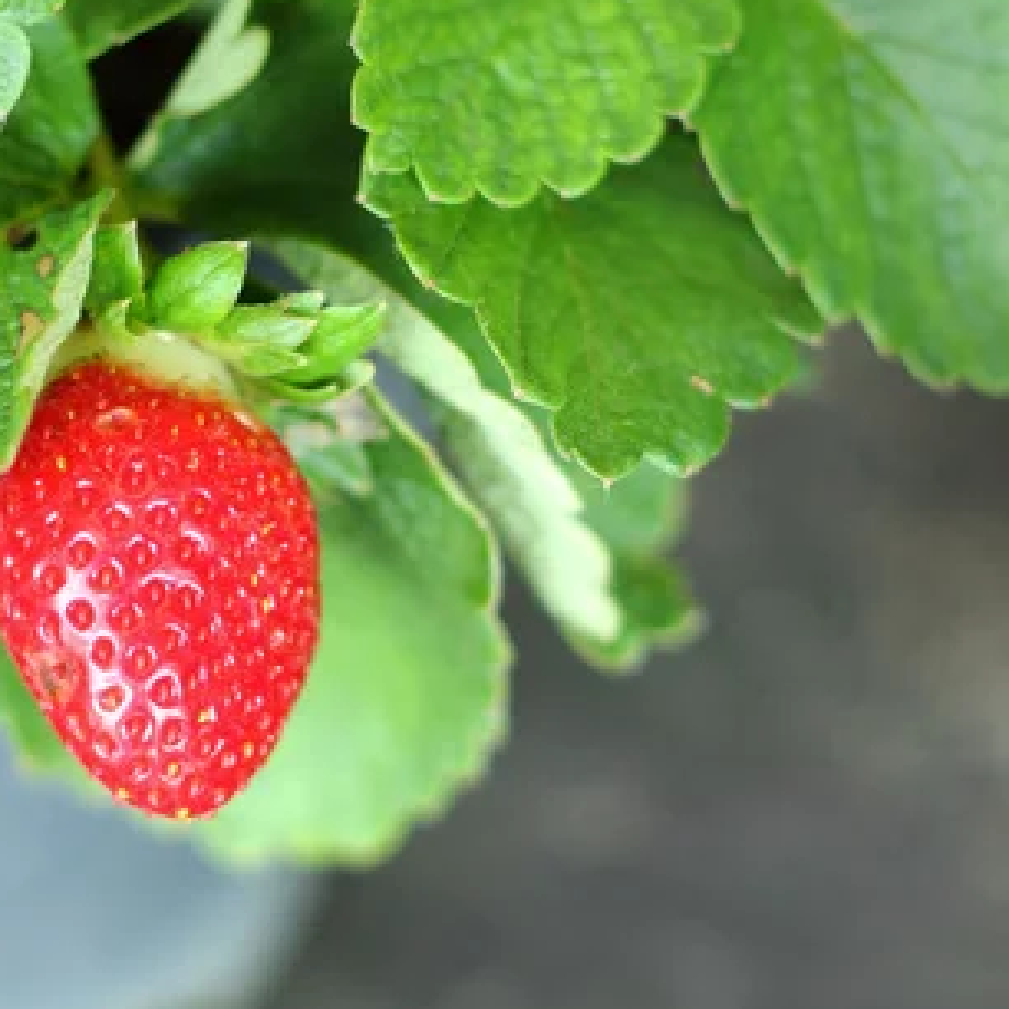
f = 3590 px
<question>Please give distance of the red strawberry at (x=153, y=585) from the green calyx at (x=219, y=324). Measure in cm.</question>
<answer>2 centimetres.</answer>
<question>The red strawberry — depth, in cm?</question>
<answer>28 centimetres.</answer>
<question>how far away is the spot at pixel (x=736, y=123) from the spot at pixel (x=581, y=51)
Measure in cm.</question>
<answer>2 centimetres.</answer>
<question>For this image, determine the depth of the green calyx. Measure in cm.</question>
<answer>28 centimetres.</answer>
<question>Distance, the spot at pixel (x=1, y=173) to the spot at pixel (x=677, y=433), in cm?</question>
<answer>6 centimetres.</answer>
